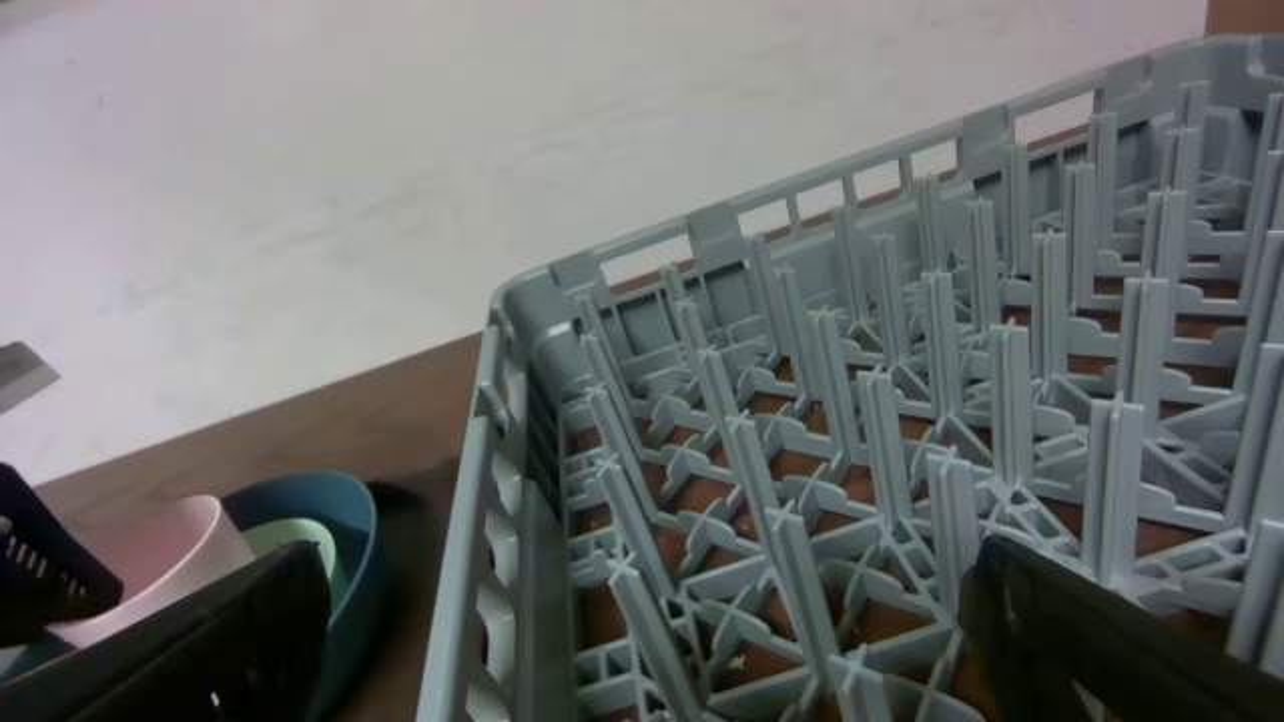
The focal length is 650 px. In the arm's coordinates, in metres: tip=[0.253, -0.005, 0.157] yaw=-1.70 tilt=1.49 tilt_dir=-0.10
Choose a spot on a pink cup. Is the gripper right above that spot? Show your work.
Pink cup: at (145, 558)
Spot straight below the gripper: below the picture
Offset right in the picture ≈ -0.276 m
Offset up in the picture ≈ 0.153 m
Picture right, in the arm's axes = (cos(yaw), sin(yaw)) = (cos(-1.70), sin(-1.70)) = (-0.129, -0.992)
Picture up, in the arm's axes = (-sin(yaw), cos(yaw)) = (0.992, -0.129)
Move = offset right · picture right + offset up · picture up = -0.276 · (-0.129, -0.992) + 0.153 · (0.992, -0.129) = (0.187, 0.254) m
Goal = tip + move = (0.253, -0.005) + (0.187, 0.254) = (0.440, 0.249) m
Distance to move = √(0.187² + 0.254²) = 0.315 m
Lined up (within 0.02 m)? 0.315 ≥ 0.02, so no
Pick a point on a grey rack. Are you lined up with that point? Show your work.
Grey rack: at (951, 368)
Spot straight below the gripper: below the picture
Offset right in the picture ≈ 0.115 m
Offset up in the picture ≈ 0.208 m
Picture right, in the arm's axes = (cos(yaw), sin(yaw)) = (cos(-1.70), sin(-1.70)) = (-0.129, -0.992)
Picture up, in the arm's axes = (-sin(yaw), cos(yaw)) = (0.992, -0.129)
Move = offset right · picture right + offset up · picture up = 0.115 · (-0.129, -0.992) + 0.208 · (0.992, -0.129) = (0.192, -0.141) m
Goal = tip + move = (0.253, -0.005) + (0.192, -0.141) = (0.445, -0.146) m
Distance to move = √(0.192² + (-0.141)²) = 0.238 m
Lined up (within 0.02 m)? 0.238 ≥ 0.02, so no
